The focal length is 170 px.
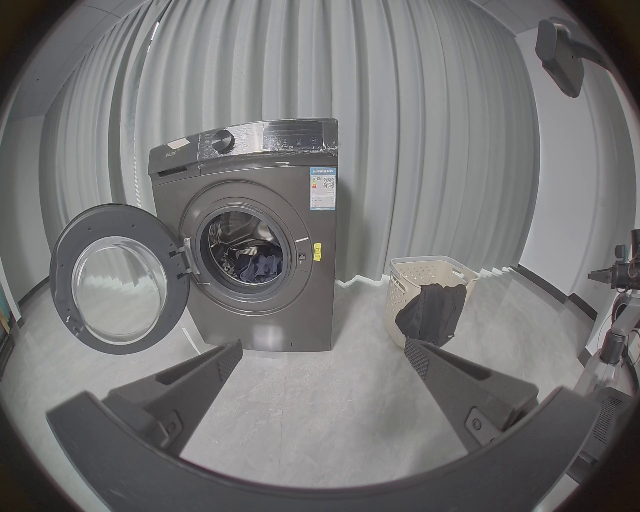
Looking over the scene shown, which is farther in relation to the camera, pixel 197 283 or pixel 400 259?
pixel 400 259

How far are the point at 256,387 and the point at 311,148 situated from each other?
0.809 m

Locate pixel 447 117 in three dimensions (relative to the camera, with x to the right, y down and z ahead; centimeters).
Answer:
(81.7, -88.8, 75.2)

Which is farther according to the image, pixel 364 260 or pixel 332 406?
pixel 364 260

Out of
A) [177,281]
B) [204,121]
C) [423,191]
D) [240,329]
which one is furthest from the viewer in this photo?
[423,191]

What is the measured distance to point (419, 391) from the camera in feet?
1.609

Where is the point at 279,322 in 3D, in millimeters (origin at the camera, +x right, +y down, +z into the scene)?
(-151, 249, 607)

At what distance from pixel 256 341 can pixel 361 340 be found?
48.2cm

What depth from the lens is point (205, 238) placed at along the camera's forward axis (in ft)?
1.697

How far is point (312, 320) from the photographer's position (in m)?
0.605

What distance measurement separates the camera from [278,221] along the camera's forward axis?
1.542 ft

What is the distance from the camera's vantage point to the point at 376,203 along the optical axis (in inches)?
40.46

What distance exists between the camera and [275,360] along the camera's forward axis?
659 millimetres

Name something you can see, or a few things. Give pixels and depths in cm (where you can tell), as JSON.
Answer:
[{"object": "grey washing machine", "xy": [267, 234]}, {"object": "dark grey garment", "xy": [434, 312], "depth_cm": 53.2}, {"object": "cream laundry basket", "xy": [416, 274], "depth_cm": 81.0}]

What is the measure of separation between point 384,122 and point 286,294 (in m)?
1.050

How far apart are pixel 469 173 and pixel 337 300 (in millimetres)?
1359

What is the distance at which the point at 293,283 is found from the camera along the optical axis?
21.51 inches

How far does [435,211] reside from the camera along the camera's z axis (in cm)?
102.6
